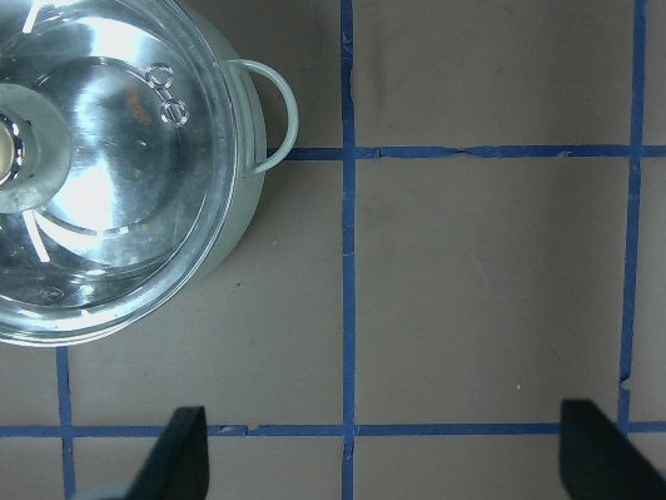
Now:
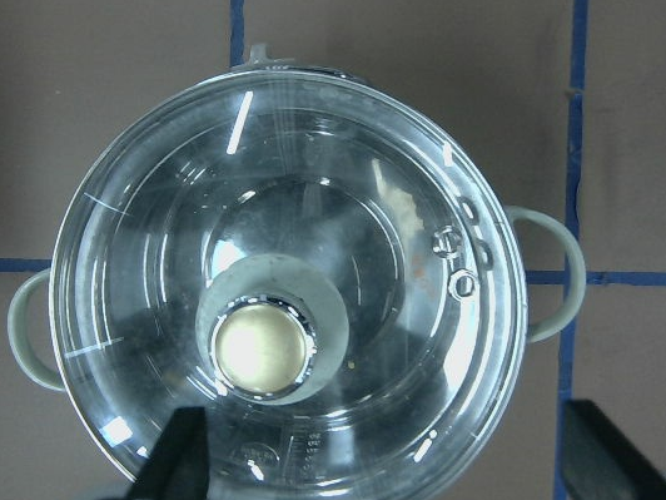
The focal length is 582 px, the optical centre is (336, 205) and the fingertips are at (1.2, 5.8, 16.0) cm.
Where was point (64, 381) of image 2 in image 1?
out of view
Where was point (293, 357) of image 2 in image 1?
[3, 161]
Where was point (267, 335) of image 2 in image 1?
out of view
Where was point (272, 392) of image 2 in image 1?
out of view
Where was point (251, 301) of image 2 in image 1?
out of view
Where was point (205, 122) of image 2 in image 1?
out of view
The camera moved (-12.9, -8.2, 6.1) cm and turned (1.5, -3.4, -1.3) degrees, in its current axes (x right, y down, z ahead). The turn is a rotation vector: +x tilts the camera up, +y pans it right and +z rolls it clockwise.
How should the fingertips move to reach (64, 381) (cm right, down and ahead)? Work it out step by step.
In image 1: out of view, so can't triangulate
Depth by eye ≈ 29.9 cm
Right of the camera = (x - centre x) × depth / focal length = (64 - 336) × 29.9 / 582 = -14.0 cm
Down from the camera = (y - centre y) × depth / focal length = (381 - 205) × 29.9 / 582 = 9.0 cm
From the fingertips = (right, down, depth) - fingertips = (-14.0, 9.0, 29.9) - (1.2, 5.8, 16.0) = (-15.2, 3.2, 13.9) cm
Between the fingers? no
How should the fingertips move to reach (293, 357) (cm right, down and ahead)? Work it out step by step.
In image 1: (3, 161)
Lens distortion: small
Without the rotation = (3, 161) rotated by (-1.5, 3.4, 1.3) degrees = (49, 171)
Shift in x = 49 - 293 = -244 px
Pixels from centre = 49 - 336 = -287 px
Depth = (focal length × move right - pixels from centre × move ahead) / shift = (582 × (-12.9) - (-287) × 6.1) / (-244) = (-7507.8 - (-1750.7)) / (-244) = -5757.1 / (-244) = 23.6 cm
Right of the camera = (x - centre x) × depth / focal length = (293 - 336) × 23.6 / 582 = -1.7 cm
Down from the camera = (y - centre y) × depth / focal length = (357 - 205) × 23.6 / 582 = 6.2 cm
From the fingertips = (right, down, depth) - fingertips = (-1.7, 6.2, 23.6) - (1.2, 5.8, 16.0) = (-2.9, 0.4, 7.6) cm
Between the fingers? no
